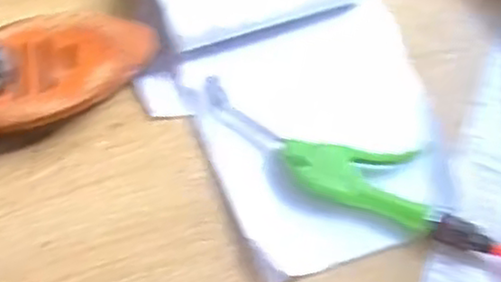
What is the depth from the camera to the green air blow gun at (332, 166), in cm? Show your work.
Edges: (206, 82), (493, 253)
Actual span across the line of sight ≈ 27.6 cm
Span in pixels = sqrt((493 - 206)^2 + (253 - 82)^2) = 334 px
Focal length ≈ 710 px
Distance = focal length * actual span / span in pixels = 710 * 27.6 / 334 = 58.7 cm
